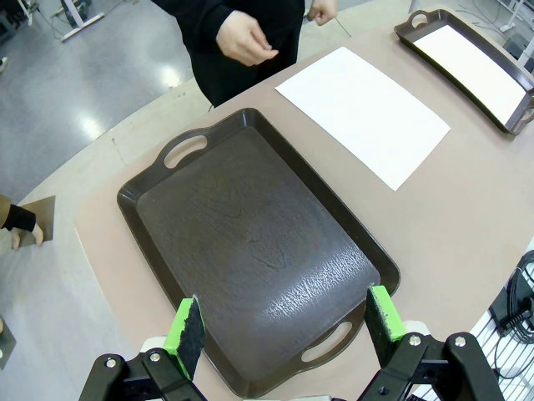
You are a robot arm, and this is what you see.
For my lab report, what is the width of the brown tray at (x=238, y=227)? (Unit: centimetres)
25.8 centimetres
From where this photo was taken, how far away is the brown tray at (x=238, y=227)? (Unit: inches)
18.1 inches
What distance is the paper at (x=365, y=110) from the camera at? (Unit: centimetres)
53.8 centimetres
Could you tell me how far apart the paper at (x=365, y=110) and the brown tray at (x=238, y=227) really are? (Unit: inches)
12.9 inches
